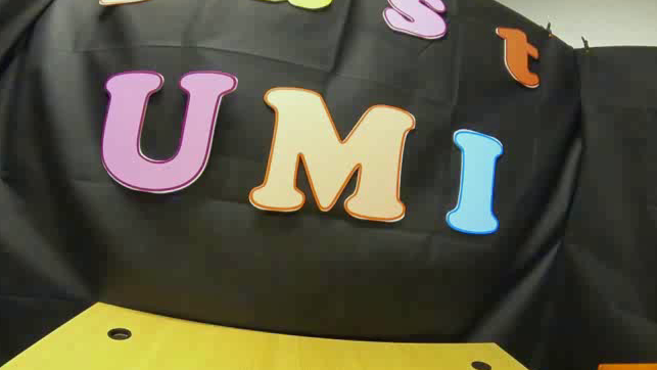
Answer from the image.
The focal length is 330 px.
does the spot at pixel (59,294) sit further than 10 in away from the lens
yes
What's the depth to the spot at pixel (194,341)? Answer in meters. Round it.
about 0.54 m
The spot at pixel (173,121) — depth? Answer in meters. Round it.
about 0.63 m
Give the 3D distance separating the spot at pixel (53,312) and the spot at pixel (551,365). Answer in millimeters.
about 1427 mm
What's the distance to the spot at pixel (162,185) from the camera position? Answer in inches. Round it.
about 24 in
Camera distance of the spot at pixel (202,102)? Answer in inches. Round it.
about 25 in
